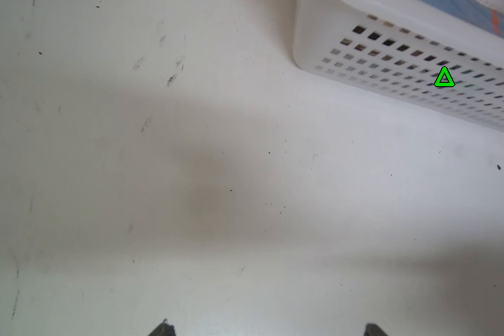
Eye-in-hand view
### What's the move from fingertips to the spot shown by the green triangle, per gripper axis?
right 4.9 inches, up 3.4 inches and forward 4.9 inches

